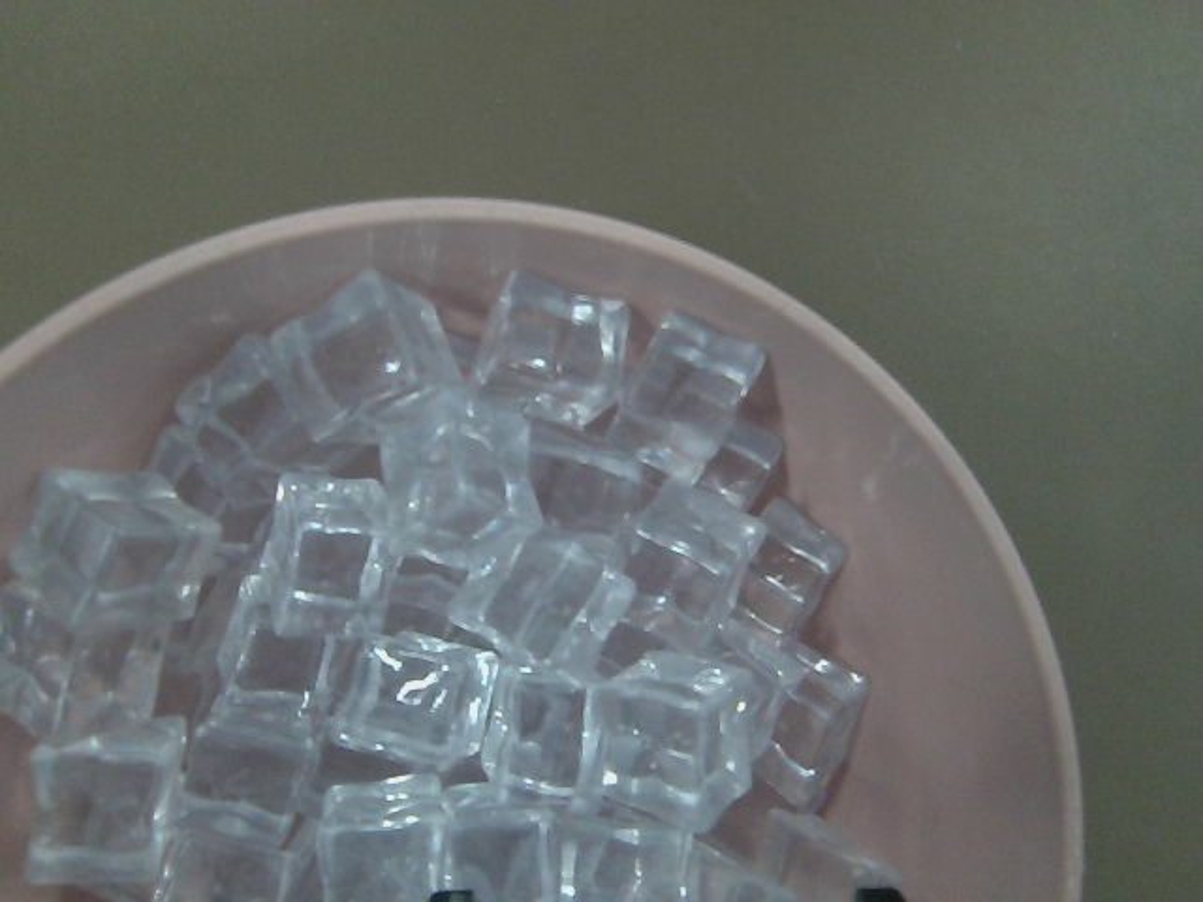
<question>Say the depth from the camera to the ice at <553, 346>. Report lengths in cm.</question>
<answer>15.9 centimetres</answer>
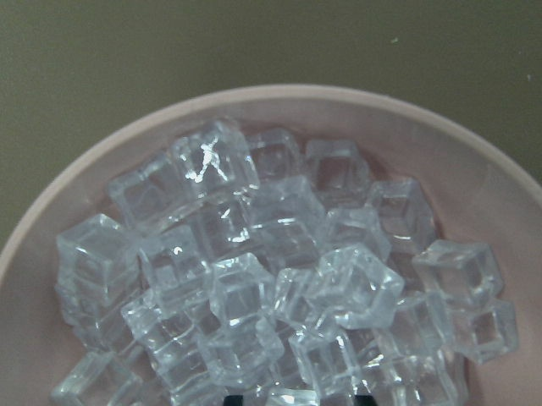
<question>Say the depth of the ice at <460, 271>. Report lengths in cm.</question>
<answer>15.3 centimetres</answer>
